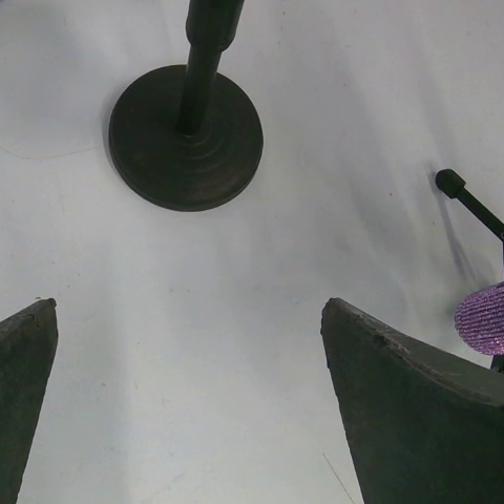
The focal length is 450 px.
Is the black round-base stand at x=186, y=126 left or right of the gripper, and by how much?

Left by 3 mm

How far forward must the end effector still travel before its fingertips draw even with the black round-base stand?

178 mm

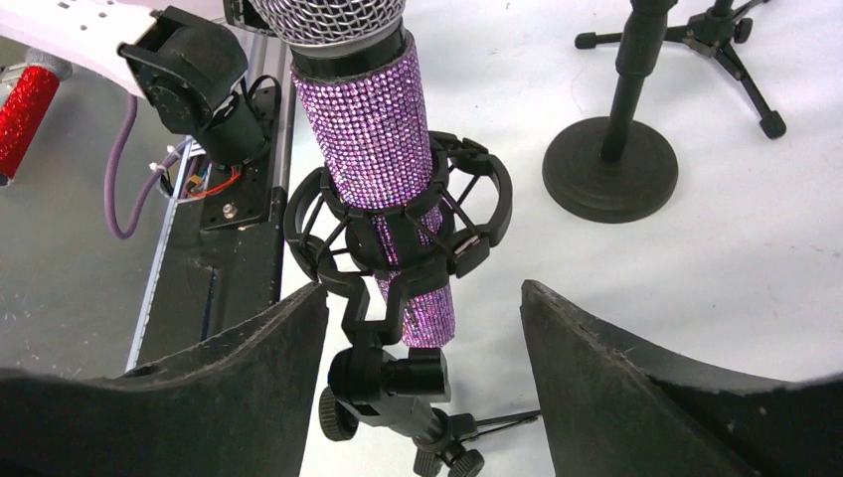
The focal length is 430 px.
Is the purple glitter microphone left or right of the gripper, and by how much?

Left by 21 mm

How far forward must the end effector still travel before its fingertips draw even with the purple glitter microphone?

33 mm

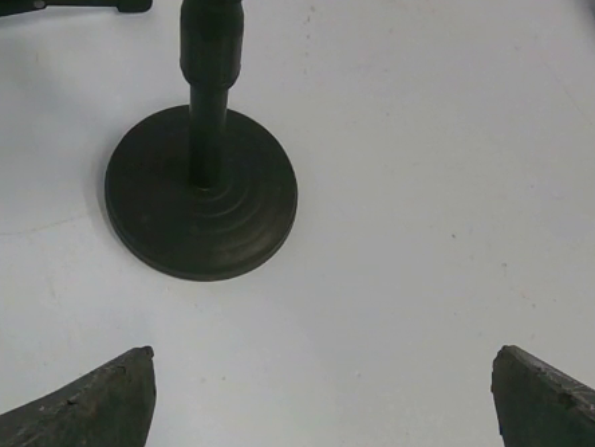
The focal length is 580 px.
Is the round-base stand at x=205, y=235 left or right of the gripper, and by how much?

Left by 67 mm

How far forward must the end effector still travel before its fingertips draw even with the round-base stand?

147 mm

